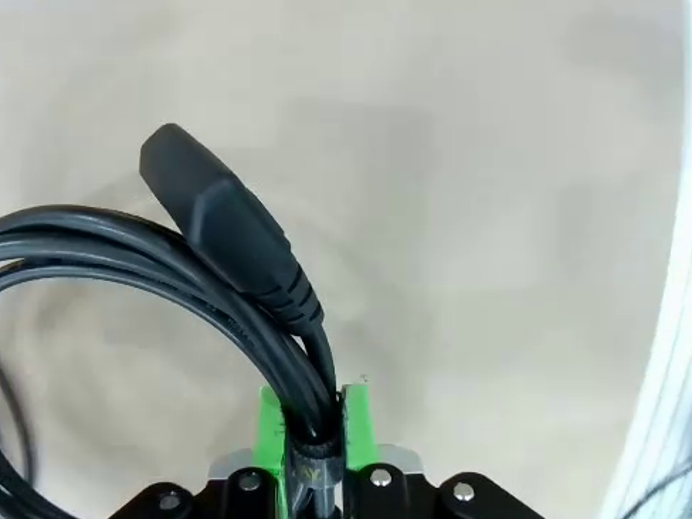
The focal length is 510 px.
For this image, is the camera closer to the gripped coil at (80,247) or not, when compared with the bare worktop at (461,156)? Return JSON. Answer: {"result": true}
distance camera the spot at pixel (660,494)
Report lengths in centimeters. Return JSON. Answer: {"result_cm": 43}
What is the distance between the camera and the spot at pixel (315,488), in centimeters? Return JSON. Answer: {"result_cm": 13}
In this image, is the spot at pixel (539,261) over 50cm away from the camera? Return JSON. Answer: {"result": false}
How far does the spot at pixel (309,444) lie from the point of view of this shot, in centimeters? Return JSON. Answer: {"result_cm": 13}
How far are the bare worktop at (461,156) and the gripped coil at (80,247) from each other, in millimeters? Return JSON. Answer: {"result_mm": 124}
